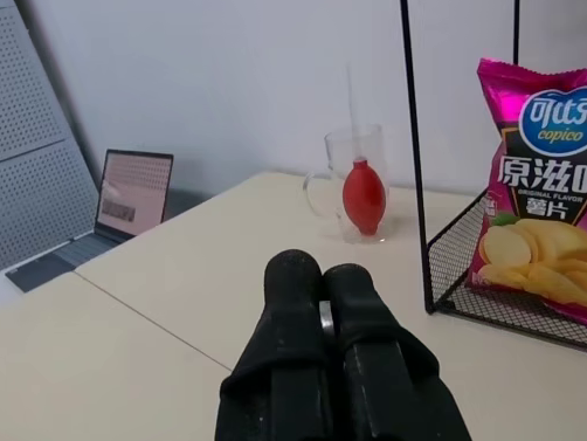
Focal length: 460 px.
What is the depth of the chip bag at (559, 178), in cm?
33.3
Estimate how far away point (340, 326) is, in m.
0.078
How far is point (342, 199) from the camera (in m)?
0.532
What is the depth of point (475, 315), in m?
0.374
